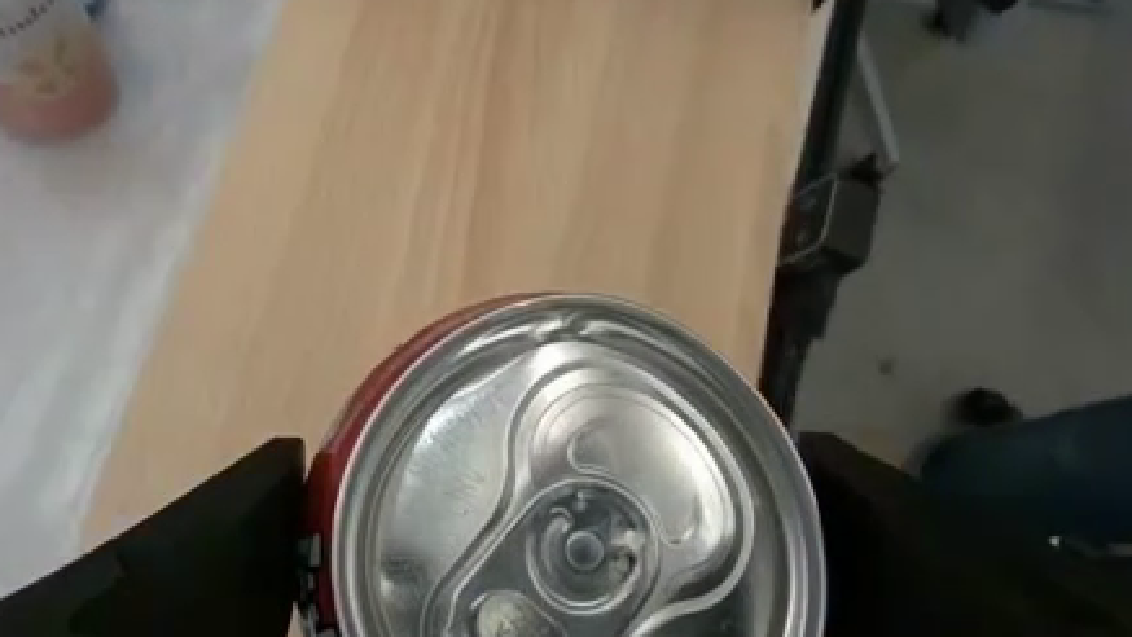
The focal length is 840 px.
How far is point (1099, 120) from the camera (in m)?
1.555
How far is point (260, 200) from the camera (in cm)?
28.0
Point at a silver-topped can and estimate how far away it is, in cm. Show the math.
Location: (560, 542)
Opposite edges: (301, 538), (819, 538)
Apparent span = 819 − 301 = 518 px
Real span ≈ 5.4 cm
Distance = focal length × real span / apparent span = 840 × 5.4 / 518 = 8.8 cm
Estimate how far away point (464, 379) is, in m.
0.090
